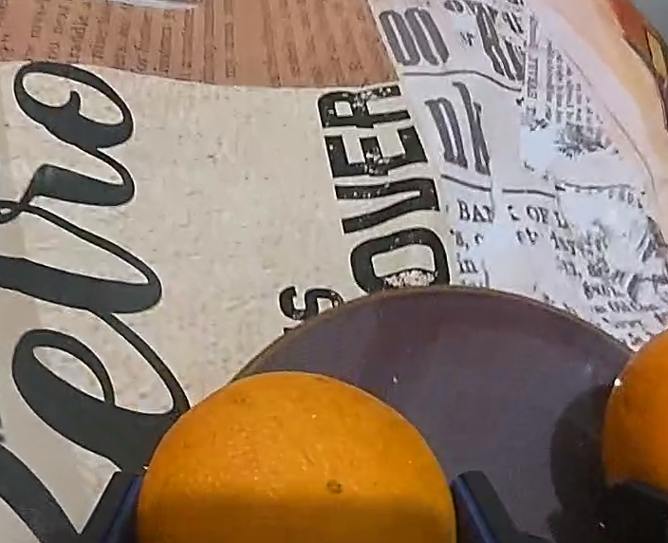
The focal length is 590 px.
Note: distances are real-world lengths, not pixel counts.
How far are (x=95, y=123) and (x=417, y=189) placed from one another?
14.0 cm

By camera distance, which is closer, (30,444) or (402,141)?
(30,444)

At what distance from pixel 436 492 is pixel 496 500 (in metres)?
0.01

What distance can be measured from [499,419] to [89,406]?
0.13 m

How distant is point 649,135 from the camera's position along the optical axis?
0.29 meters

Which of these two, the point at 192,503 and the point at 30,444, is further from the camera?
the point at 30,444

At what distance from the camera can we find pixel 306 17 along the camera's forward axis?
308 millimetres

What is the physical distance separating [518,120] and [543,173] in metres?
0.03

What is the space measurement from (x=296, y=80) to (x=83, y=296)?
155 mm

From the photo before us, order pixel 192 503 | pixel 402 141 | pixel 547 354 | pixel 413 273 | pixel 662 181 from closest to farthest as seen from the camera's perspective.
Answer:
pixel 192 503, pixel 547 354, pixel 413 273, pixel 402 141, pixel 662 181

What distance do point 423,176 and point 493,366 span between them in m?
0.09

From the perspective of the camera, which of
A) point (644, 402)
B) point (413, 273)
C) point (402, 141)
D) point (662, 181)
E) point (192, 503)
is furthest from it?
point (662, 181)

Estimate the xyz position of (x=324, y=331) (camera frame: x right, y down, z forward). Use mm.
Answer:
(-3, 18, 173)

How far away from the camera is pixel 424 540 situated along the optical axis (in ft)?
0.31

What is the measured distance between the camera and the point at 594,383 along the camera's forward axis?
186mm

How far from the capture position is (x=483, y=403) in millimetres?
179

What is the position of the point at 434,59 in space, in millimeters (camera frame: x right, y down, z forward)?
(53, -113, 292)

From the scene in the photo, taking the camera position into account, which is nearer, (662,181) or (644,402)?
(644,402)

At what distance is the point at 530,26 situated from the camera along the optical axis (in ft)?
1.10

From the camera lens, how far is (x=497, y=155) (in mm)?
270

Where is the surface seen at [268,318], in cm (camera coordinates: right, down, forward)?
(-2.3, 1.6, 19.8)

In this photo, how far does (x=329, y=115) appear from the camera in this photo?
26.8cm

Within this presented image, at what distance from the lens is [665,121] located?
312mm
